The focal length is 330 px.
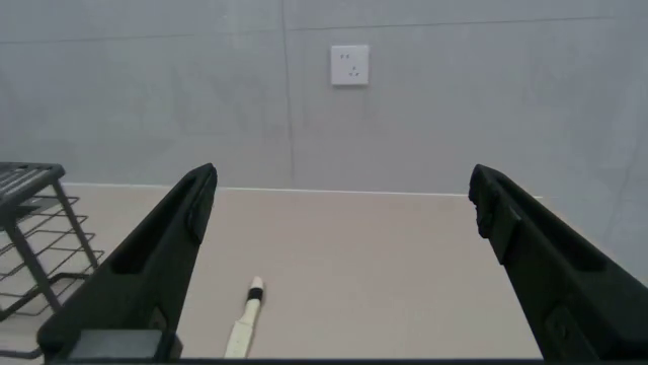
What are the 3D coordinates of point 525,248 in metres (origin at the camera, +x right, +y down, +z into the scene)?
(0.055, 0.018, 0.089)

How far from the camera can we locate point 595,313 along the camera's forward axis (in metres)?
0.064

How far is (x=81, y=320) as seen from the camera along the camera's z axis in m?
0.061

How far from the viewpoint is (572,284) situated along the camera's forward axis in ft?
0.232

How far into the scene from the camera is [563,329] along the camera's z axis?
74 millimetres

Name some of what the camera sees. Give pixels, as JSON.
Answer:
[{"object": "white wall socket", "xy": [348, 66]}]

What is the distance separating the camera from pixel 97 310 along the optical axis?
0.063 metres

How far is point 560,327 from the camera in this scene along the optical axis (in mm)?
75

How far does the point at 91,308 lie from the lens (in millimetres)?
63

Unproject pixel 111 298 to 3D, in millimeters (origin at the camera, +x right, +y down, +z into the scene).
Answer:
(-42, 23, 66)

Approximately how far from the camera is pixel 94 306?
6.4cm
